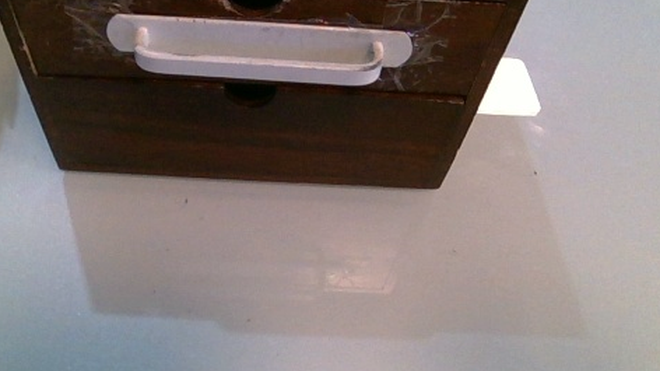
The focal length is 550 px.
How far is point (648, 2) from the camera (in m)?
0.788
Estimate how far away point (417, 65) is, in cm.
39.9
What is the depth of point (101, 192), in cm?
48.8
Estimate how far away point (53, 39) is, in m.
0.395
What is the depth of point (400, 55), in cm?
39.8
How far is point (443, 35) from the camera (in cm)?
37.7
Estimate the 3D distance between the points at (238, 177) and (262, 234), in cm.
6.0
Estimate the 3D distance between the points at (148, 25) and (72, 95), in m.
0.099
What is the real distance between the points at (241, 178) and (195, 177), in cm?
4.9
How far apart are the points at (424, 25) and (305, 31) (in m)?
0.080
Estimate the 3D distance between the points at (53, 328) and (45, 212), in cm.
9.5
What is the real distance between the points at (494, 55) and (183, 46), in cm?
22.0
